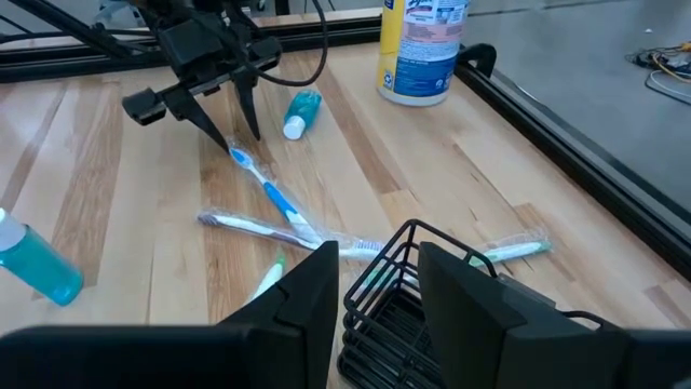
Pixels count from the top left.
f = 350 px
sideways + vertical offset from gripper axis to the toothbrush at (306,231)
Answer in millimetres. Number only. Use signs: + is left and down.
+48, +91

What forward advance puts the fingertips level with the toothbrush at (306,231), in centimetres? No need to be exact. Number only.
20

